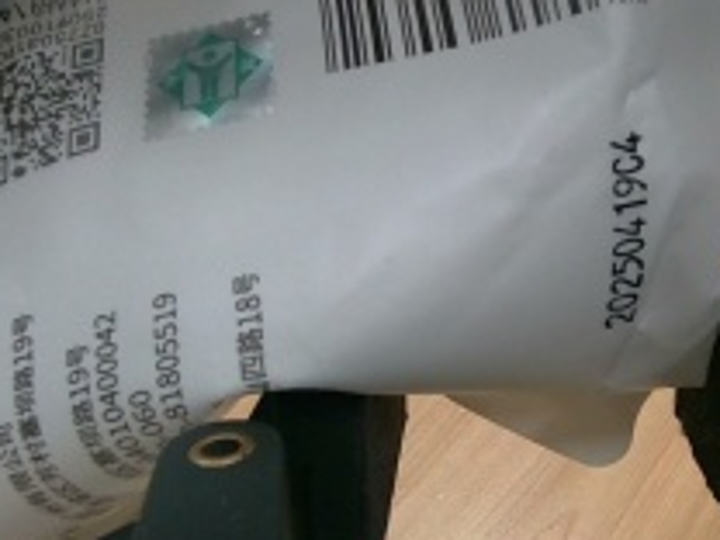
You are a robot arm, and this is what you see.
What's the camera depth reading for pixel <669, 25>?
Roughly 6.6 centimeters
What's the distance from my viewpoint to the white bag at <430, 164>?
Roughly 6.6 centimeters
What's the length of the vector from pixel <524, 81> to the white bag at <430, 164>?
Roughly 1.1 centimeters
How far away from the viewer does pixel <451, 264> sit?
Roughly 6.5 centimeters
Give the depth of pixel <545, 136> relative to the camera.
Roughly 6.4 centimeters
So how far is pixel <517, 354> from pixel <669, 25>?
Roughly 3.3 centimeters
